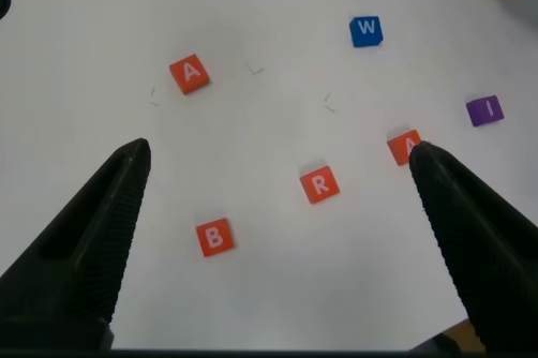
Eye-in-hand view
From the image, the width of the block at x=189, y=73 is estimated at 3.0 centimetres.
